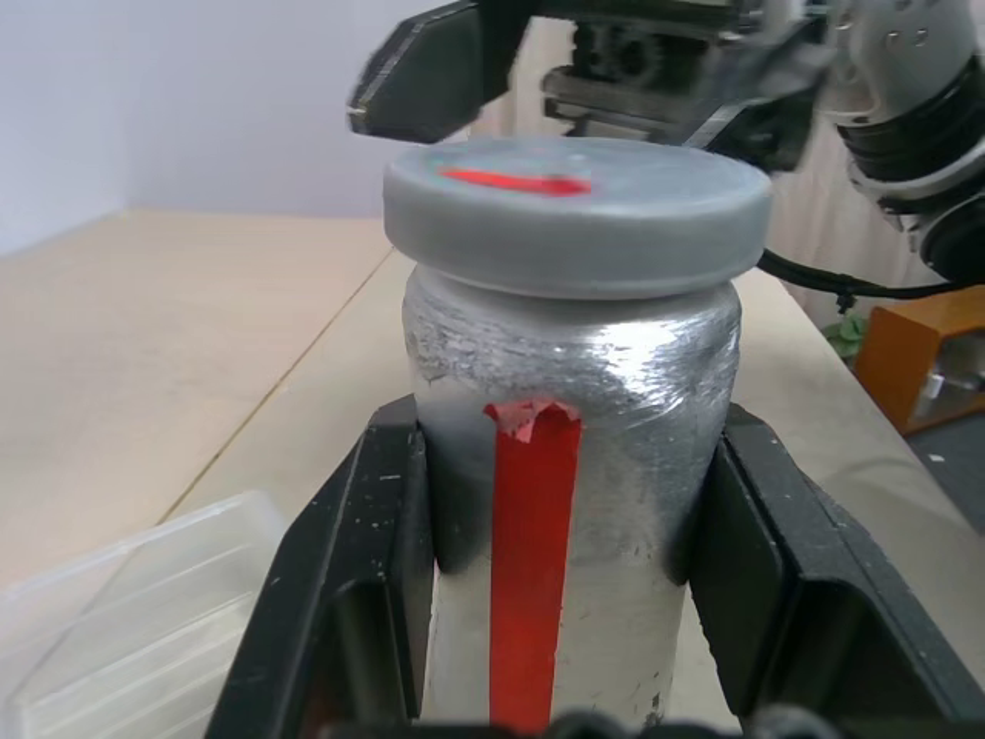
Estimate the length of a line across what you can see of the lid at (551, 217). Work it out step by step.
True span ≈ 4.3 cm
Edges: (385, 217), (768, 217)
Span in the image = 768 - 385 = 383 px
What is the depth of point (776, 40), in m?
0.12
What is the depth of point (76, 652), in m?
0.23
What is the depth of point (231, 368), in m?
0.42
